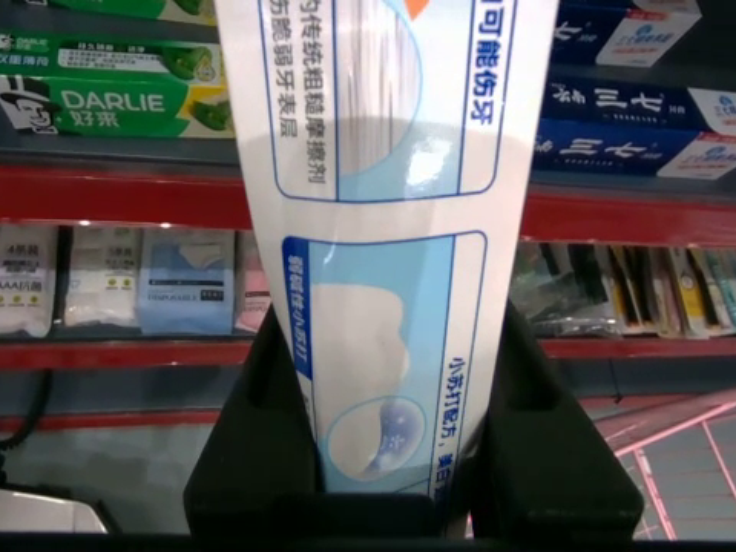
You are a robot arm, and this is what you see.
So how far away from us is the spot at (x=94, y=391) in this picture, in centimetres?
Somewhere near 97.3 cm.
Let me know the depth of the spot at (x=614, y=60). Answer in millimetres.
Around 445 mm.
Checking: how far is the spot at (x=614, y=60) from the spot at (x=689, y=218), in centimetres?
I get 15.1 cm.
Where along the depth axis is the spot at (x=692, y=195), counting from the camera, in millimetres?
I'd say 404 mm.
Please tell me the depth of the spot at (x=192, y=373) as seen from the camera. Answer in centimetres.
102.8 cm from the camera.
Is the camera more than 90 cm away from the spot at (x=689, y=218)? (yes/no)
No.
